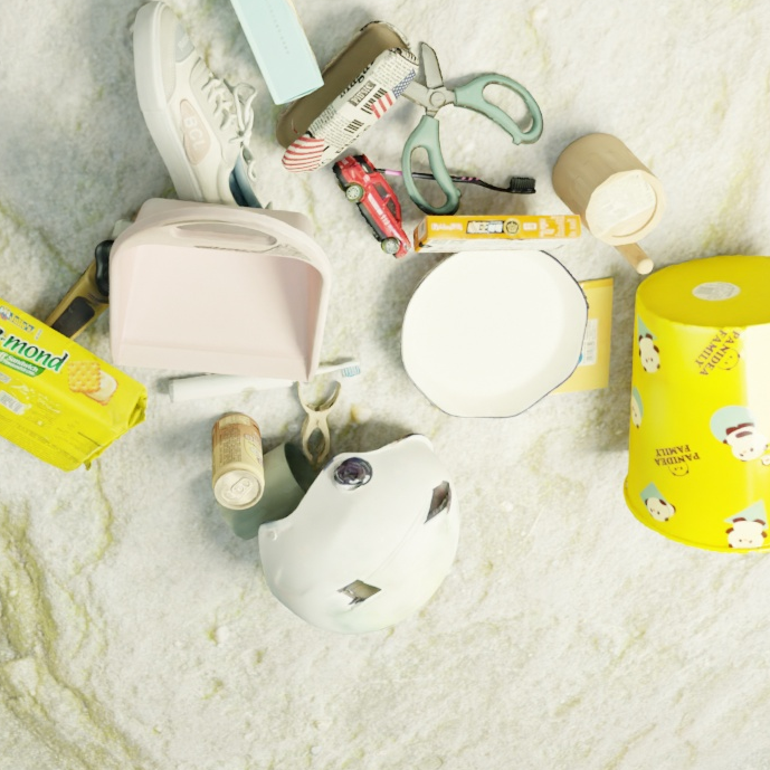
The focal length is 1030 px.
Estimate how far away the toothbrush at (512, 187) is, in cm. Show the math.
Edges: (380, 171), (536, 186)
True span across the line of sight: about 16.0 cm
Apparent span = sqrt((536 - 380)^2 + (186 - 171)^2) = 157 px
Distance = focal length * true span / apparent span = 1030 * 16.0 / 157 = 105.0 cm
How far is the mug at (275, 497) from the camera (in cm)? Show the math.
Edges: (301, 448), (234, 534)
True span across the line of sight: about 13.1 cm
Apparent span = sqrt((301 - 234)^2 + (534 - 448)^2) = 109 px
Distance = focal length * true span / apparent span = 1030 * 13.1 / 109 = 123.8 cm
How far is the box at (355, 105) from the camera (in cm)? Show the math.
Edges: (404, 39), (285, 169)
True span across the line of sight: about 16.8 cm
Apparent span = sqrt((404 - 285)^2 + (169 - 39)^2) = 176 px
Distance = focal length * true span / apparent span = 1030 * 16.8 / 176 = 98.3 cm
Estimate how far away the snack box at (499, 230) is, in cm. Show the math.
Edges: (414, 233), (582, 232)
True span across the line of sight: about 16.9 cm
Apparent span = sqrt((582 - 414)^2 + (233 - 232)^2) = 168 px
Distance = focal length * true span / apparent span = 1030 * 16.9 / 168 = 103.6 cm
